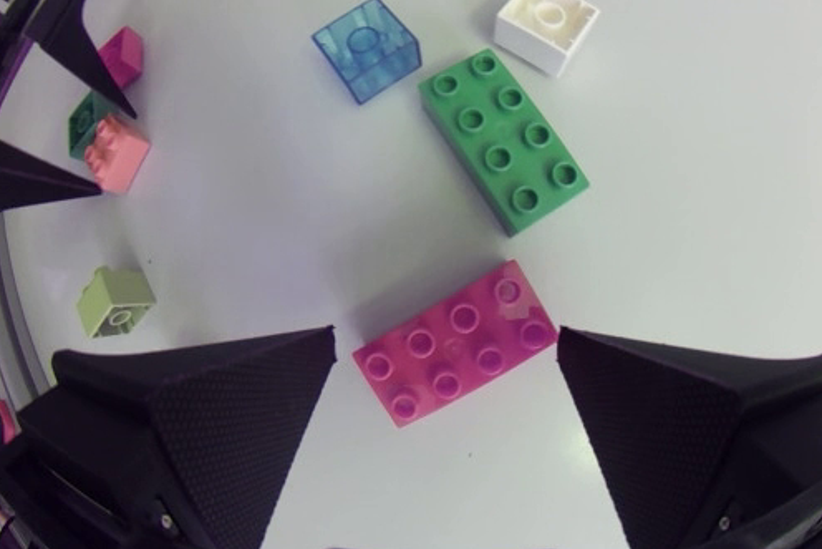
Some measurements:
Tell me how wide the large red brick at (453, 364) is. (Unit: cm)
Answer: I'd put it at 3.0 cm.
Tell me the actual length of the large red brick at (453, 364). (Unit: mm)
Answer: About 63 mm.
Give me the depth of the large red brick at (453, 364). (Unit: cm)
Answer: About 11.8 cm.
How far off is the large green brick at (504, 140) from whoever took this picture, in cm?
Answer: 12.4 cm.
